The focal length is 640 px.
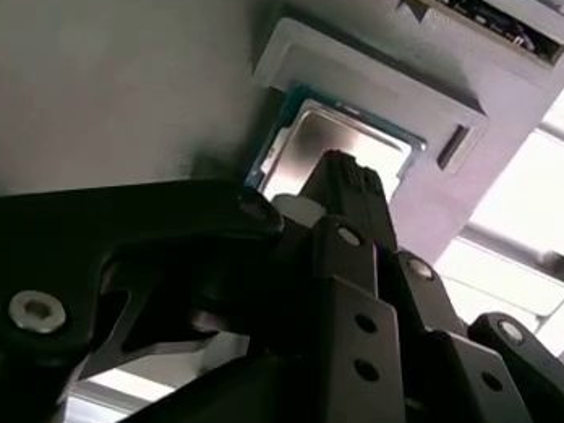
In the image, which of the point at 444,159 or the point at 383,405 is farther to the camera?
the point at 444,159

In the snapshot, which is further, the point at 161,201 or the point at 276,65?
the point at 276,65

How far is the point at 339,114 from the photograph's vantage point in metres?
0.157

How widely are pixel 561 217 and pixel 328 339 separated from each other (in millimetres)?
133

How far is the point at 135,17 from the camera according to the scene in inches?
6.28

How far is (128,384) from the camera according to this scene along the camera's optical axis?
23.3 centimetres

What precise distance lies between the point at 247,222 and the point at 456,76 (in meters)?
0.078

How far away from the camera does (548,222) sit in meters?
0.194

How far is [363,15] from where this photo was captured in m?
0.157

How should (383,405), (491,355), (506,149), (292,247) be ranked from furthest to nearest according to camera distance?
(506,149) → (292,247) → (491,355) → (383,405)

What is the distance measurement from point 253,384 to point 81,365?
22mm

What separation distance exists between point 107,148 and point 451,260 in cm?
10.9

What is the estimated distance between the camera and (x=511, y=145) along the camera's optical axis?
173 mm

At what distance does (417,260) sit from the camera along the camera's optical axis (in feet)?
0.446

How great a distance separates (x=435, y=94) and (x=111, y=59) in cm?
8.2

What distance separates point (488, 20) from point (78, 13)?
0.097m

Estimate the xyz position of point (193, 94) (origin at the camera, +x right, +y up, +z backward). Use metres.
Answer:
(-0.023, 0.030, -0.169)

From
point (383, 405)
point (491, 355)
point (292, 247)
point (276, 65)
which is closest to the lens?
point (383, 405)

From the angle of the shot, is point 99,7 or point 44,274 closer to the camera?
point 44,274

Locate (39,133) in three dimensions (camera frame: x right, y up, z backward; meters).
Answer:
(-0.066, 0.021, -0.176)

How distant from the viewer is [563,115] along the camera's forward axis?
17.6 centimetres

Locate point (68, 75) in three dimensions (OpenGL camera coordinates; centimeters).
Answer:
(-5.5, 3.5, -16.7)

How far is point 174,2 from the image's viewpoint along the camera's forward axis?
0.157 meters
